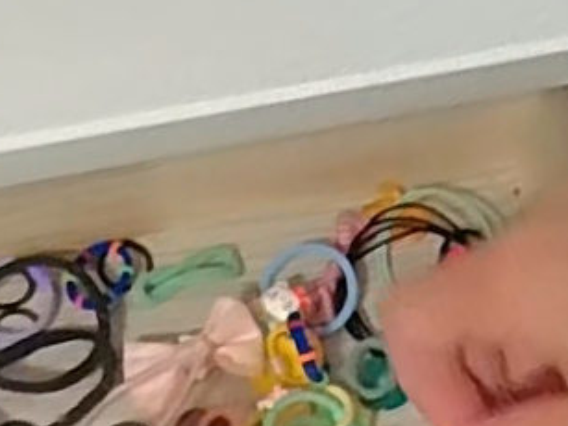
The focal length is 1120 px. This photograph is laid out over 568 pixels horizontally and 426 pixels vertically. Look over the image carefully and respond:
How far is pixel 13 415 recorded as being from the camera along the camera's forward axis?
37.0 centimetres

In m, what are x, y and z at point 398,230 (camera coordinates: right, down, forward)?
(0.042, 0.007, 0.414)

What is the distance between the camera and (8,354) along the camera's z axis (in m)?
0.38

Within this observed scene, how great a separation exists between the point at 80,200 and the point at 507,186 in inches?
6.55

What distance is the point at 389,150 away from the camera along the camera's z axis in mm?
441

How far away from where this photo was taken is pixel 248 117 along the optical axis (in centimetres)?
44.5

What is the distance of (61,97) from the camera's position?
1.773ft

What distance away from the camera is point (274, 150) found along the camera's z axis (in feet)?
1.46

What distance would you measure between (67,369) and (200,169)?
108 millimetres

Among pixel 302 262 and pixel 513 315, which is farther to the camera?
pixel 302 262

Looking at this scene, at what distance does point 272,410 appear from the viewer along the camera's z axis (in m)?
0.36

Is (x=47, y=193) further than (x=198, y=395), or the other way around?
(x=47, y=193)

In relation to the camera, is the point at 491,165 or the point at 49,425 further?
the point at 491,165

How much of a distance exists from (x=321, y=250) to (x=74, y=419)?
0.11 metres

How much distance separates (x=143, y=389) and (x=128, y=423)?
0.01 metres

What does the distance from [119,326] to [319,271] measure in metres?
0.07

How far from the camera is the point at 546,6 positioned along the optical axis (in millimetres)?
680

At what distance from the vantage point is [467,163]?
1.449 ft

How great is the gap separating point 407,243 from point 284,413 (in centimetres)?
8.5

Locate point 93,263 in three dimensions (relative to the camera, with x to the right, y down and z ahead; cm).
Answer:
(-6.9, 1.8, 40.1)

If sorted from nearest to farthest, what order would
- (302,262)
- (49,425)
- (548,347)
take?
(548,347), (49,425), (302,262)

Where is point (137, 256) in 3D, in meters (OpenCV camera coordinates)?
(-0.053, 0.016, 0.404)

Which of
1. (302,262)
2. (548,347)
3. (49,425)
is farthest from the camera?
(302,262)
